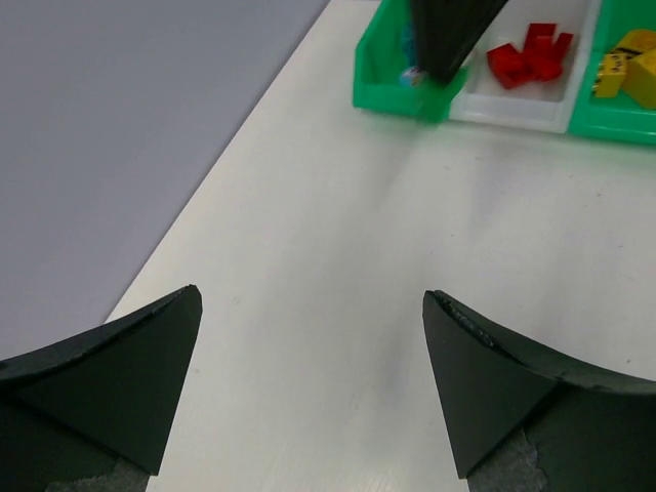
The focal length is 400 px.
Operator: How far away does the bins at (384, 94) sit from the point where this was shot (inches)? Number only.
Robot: 18.7
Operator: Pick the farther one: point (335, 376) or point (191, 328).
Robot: point (335, 376)
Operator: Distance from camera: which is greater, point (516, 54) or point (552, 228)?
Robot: point (516, 54)
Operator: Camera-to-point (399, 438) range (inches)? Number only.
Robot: 13.3
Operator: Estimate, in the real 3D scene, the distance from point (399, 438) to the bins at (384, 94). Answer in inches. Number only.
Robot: 14.6
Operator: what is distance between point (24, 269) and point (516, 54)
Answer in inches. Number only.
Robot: 22.6
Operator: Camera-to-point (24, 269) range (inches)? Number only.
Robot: 14.8
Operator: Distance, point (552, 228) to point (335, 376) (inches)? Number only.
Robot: 10.1
